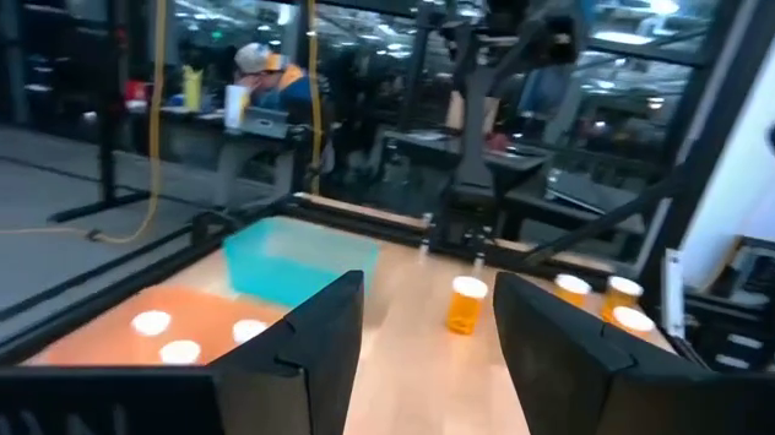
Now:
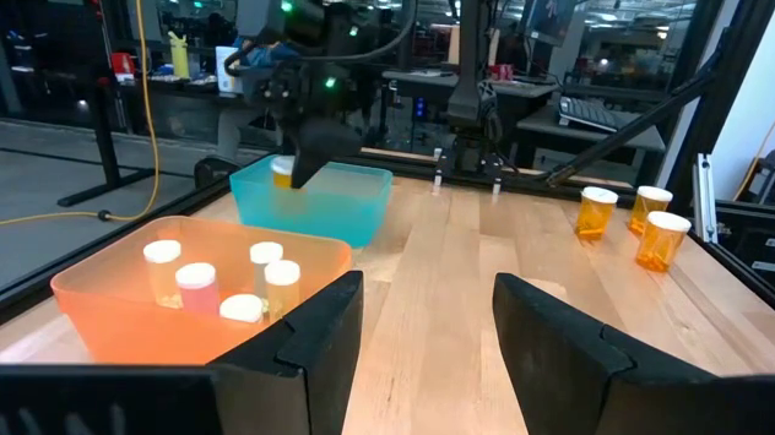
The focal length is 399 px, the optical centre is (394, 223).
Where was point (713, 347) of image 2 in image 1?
out of view
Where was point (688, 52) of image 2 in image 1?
[677, 124]
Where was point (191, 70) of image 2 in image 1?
[202, 102]
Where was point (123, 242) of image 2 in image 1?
[115, 309]
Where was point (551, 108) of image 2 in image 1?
[540, 179]
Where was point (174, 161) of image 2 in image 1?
[172, 184]
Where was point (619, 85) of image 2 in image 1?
[613, 150]
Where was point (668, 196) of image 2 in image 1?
[637, 290]
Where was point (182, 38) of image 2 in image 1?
[197, 72]
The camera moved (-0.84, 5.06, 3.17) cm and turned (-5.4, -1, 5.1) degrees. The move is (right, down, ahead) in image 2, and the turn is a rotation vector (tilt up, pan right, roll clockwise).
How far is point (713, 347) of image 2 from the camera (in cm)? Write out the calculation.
In image 1: out of view, so can't triangulate
Estimated depth ≈ 36.8 cm
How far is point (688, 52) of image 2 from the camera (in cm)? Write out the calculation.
In image 1: (677, 124)
Lens distortion: small
Without the rotation = (677, 124) rotated by (5.4, 1, -5.1) degrees = (685, 55)
Disparity in x = 685 − 688 = -3 px, too small to triangulate
Estimated depth ≈ 321.3 cm
